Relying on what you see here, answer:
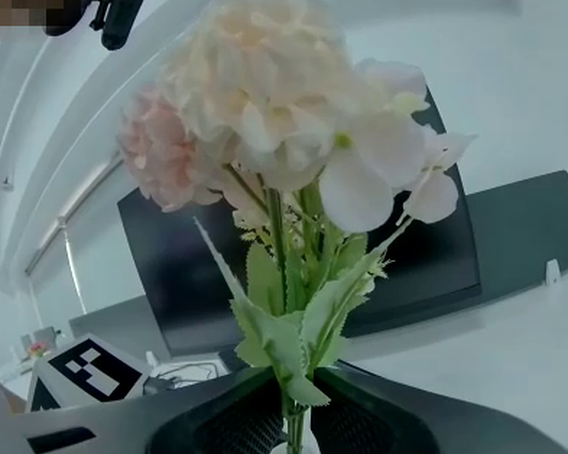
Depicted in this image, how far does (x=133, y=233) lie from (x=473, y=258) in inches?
23.97

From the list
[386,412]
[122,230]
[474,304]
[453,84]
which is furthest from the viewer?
[122,230]

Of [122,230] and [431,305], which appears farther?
[122,230]

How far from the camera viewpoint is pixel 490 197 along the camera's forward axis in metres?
0.35

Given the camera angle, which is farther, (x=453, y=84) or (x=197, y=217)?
(x=453, y=84)

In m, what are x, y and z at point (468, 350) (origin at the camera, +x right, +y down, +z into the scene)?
(0.309, 0.198, 0.256)

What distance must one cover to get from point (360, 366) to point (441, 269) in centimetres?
22.9

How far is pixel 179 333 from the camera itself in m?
0.39

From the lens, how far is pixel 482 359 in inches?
8.78

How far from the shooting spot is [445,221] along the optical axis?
26.5cm

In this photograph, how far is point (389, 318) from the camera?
0.961 feet

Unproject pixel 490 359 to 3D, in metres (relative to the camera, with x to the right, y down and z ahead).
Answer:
(0.317, 0.193, 0.213)

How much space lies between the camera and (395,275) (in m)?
0.29

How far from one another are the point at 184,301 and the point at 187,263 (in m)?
0.08

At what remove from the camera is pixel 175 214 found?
372mm

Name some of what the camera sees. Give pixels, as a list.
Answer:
- stems [294, 425]

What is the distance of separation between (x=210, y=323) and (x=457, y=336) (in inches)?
18.45

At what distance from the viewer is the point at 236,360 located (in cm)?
44.3
